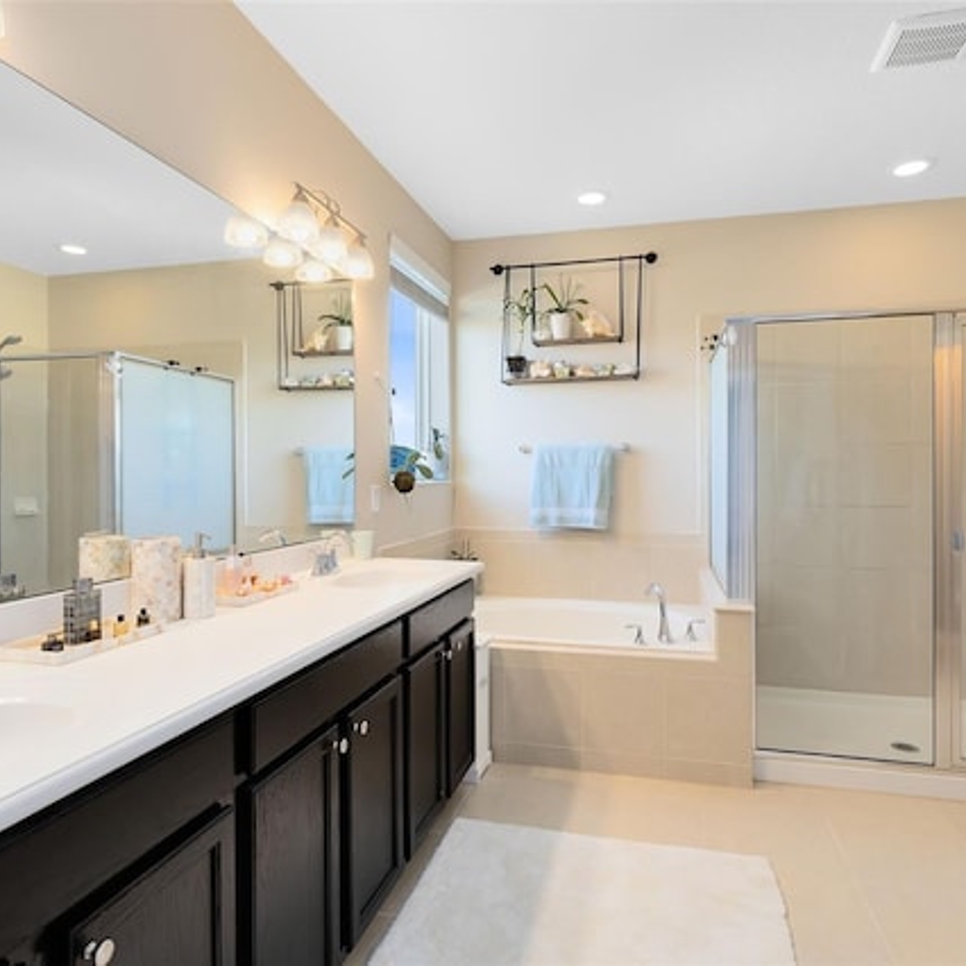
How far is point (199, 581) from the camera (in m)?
1.546
